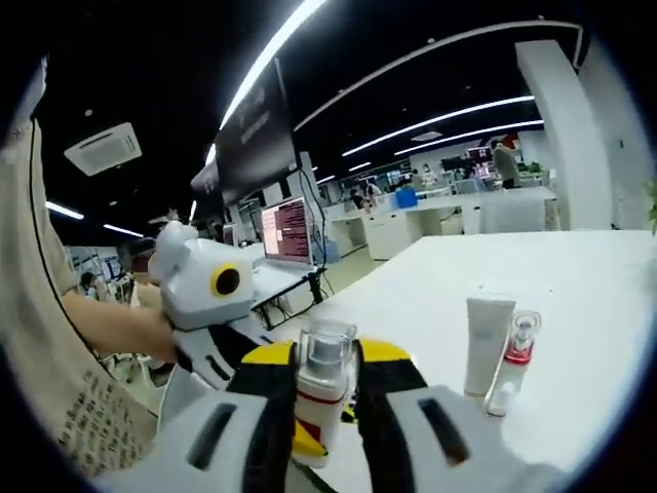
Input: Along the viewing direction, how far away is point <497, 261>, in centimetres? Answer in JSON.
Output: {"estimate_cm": 59.0}
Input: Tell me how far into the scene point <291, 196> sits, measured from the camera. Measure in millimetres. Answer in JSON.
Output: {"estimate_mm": 713}
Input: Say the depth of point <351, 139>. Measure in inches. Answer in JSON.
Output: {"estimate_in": 186.1}
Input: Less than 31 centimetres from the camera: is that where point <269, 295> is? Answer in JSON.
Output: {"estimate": false}
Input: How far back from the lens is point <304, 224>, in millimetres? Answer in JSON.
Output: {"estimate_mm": 678}
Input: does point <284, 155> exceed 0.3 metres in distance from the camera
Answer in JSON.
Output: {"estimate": true}
